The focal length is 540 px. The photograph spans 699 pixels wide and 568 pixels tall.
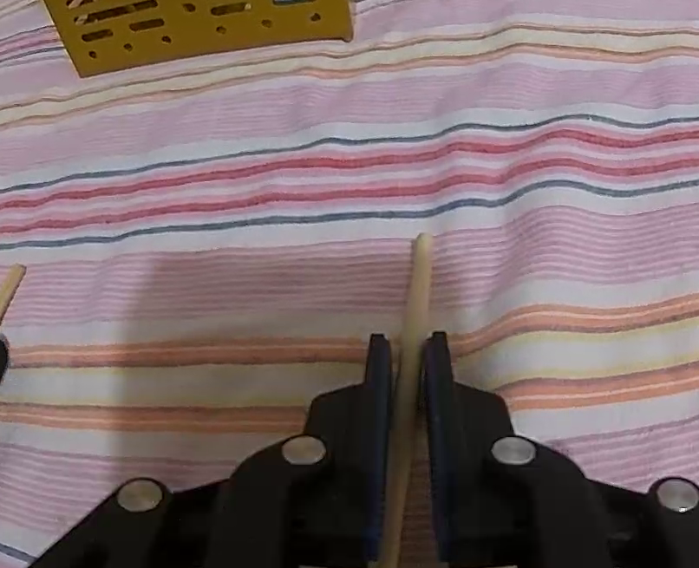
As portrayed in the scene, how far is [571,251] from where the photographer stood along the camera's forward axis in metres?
0.141

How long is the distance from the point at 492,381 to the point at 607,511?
2.18 inches

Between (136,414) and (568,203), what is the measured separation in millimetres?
139

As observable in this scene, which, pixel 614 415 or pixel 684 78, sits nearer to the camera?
pixel 614 415

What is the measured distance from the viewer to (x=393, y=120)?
18.0 centimetres

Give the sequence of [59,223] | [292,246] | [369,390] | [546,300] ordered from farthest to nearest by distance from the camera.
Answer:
[59,223] → [292,246] → [546,300] → [369,390]

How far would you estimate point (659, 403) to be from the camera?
0.115 m

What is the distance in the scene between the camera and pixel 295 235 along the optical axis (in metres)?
0.160

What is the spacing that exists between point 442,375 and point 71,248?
0.451 ft

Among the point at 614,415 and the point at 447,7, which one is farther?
the point at 447,7

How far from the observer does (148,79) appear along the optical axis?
0.731 ft

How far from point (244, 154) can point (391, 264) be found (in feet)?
0.232

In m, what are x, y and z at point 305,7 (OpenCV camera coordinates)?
(-0.021, -0.120, 0.212)

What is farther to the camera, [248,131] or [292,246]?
[248,131]

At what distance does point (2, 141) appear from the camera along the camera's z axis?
21.7cm

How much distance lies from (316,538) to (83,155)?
0.186 meters

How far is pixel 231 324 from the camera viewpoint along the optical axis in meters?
0.147

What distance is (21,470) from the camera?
0.428 ft

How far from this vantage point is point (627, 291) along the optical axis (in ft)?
0.432

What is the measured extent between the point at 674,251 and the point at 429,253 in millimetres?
73

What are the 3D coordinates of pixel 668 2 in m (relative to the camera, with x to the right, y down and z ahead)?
(0.157, -0.136, 0.202)

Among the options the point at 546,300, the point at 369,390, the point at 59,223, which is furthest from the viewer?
the point at 59,223

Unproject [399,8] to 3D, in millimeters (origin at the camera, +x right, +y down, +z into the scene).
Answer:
(21, -127, 223)
